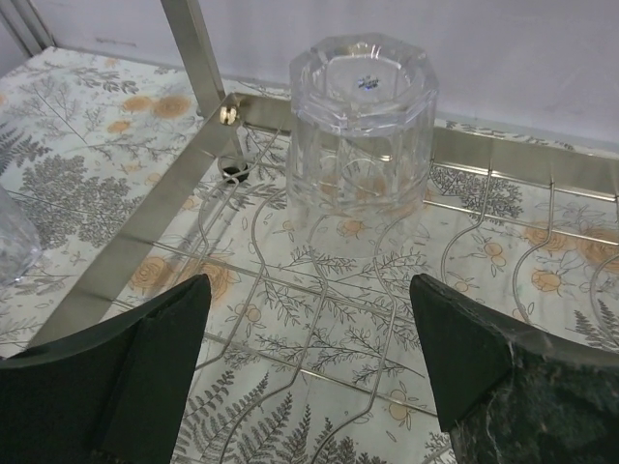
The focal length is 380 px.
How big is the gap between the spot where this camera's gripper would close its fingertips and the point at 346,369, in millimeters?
101

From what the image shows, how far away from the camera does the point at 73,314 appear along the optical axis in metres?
0.174

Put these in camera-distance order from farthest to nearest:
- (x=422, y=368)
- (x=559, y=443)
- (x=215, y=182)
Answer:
(x=215, y=182), (x=422, y=368), (x=559, y=443)

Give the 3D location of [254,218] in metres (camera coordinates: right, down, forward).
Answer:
(-0.046, -0.014, 0.298)

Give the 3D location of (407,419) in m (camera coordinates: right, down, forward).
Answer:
(0.053, 0.102, 0.210)

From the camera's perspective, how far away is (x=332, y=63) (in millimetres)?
172

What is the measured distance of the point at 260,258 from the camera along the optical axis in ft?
0.904

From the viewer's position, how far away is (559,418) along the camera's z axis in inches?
2.42

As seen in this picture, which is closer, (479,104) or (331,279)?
(331,279)

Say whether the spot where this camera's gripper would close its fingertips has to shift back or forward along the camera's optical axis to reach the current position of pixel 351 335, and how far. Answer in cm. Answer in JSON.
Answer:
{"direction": "forward", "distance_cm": 9.0}

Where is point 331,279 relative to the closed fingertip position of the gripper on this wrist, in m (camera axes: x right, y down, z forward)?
(0.013, 0.012, 0.114)

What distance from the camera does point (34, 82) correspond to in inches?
17.01

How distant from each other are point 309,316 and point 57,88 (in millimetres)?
401

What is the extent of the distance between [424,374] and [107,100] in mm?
411

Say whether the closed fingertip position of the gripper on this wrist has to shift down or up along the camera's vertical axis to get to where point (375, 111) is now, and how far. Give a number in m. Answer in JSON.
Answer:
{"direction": "up", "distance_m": 0.072}

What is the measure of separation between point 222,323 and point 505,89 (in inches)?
13.03

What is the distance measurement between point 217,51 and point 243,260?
289 mm

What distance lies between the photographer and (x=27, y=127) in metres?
0.383

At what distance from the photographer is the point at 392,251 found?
27.4cm

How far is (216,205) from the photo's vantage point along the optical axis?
30.9 centimetres

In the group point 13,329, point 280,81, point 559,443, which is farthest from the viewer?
point 280,81

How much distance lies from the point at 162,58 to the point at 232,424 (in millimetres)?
433

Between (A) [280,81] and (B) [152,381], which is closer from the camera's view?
(B) [152,381]

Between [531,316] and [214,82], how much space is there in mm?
259

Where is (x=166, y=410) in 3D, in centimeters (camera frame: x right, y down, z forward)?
(-4.1, 4.9, 10.6)

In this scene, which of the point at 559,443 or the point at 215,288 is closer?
the point at 559,443

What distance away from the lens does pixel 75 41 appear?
500 mm
